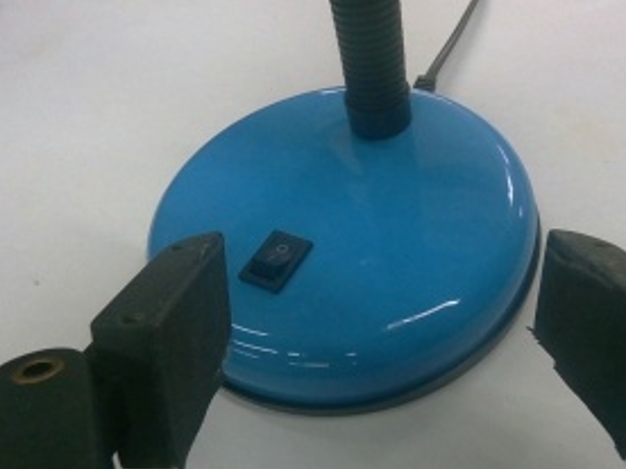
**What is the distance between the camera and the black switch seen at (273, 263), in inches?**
Maybe 6.0 inches.

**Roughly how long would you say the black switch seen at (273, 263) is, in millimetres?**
I'd put the black switch seen at (273, 263) at 19 millimetres.

